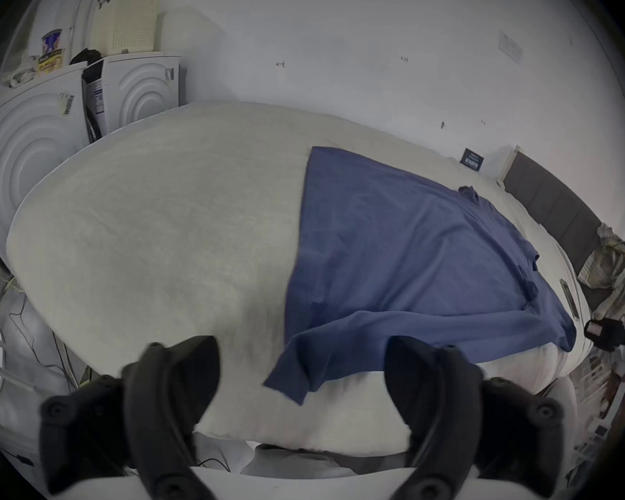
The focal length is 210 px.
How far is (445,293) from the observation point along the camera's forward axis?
220 mm

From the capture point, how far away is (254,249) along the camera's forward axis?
20.8 centimetres

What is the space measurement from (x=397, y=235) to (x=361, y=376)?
0.640ft

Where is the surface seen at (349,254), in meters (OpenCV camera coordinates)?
(0.041, 0.005, 0.229)

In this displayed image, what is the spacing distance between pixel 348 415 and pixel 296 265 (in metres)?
0.144

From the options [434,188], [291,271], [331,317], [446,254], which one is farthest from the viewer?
[434,188]

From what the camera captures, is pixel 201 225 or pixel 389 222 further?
pixel 389 222

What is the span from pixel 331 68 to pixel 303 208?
1063 mm

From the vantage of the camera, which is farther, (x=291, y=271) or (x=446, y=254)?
(x=446, y=254)

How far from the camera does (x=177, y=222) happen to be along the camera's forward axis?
208 mm

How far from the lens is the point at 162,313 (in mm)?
138

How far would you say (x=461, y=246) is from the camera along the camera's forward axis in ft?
0.974

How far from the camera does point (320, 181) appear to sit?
33.1 centimetres

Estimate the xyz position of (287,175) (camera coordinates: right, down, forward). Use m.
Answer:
(-0.041, -0.125, 0.327)

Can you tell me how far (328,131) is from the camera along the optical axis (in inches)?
23.71

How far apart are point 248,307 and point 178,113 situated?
863mm

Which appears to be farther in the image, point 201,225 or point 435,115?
point 435,115

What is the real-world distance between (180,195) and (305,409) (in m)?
0.288

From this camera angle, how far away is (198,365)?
0.233 ft

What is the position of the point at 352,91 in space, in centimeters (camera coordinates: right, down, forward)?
(23.1, -85.4, 88.9)

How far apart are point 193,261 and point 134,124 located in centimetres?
75.4

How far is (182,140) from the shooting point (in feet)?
1.241

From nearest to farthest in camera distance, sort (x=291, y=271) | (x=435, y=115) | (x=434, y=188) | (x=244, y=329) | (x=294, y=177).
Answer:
(x=244, y=329) < (x=291, y=271) < (x=294, y=177) < (x=434, y=188) < (x=435, y=115)
